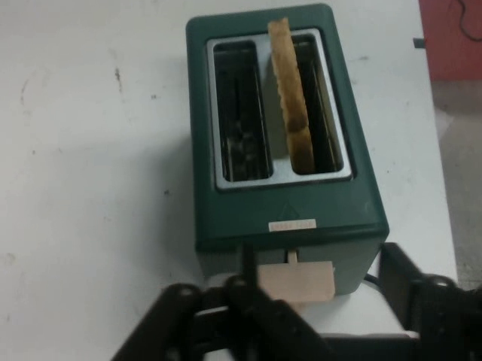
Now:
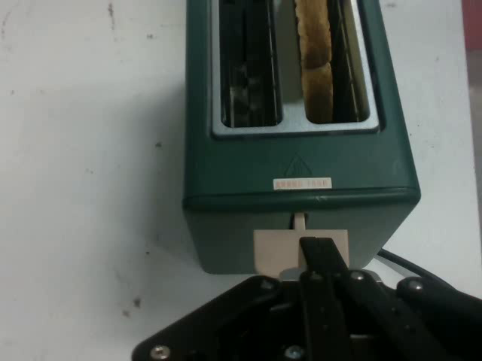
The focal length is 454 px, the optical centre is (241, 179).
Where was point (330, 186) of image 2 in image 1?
[314, 226]
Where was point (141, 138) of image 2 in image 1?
[151, 187]
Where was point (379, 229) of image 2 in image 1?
[360, 259]
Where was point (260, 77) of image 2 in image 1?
[253, 131]
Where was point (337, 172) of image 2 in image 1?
[320, 214]
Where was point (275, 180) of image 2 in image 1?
[270, 224]
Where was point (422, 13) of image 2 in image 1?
[391, 63]
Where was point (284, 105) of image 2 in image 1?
[274, 161]
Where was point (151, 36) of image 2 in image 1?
[155, 96]
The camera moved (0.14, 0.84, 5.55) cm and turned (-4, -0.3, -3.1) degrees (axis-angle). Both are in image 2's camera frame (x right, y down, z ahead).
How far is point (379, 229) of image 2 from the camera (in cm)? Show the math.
In image 1: (360, 259)
Lens distortion: small
With the camera's turn undone = (360, 259) rotated by (4, 0.3, 3.1) degrees = (358, 233)
Disparity in x = 358 - 379 = -21 px
Pixels from centre = 358 - 241 = 117 px
Depth = (focal length × move right - pixels from centre × move ahead) / disparity = (454 × 0.14 - 117 × 5.55) / (-21) = (63.56 - 649.35) / (-21) = -585.79 / (-21) = 27.9 cm
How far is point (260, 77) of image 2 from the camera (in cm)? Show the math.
In image 1: (253, 131)
Lens distortion: small
With the camera's turn undone = (253, 131) rotated by (4, 0.3, 3.1) degrees = (259, 99)
Disparity in y = 99 - 77 = 22 px
Pixels from centre = 99 - 179 = -80 px
Depth = (focal length × move down - pixels from centre × move ahead) / disparity = (454 × 0.84 - (-80) × 5.55) / 22 = (381.36 - (-444)) / 22 = 825.36 / 22 = 37.5 cm
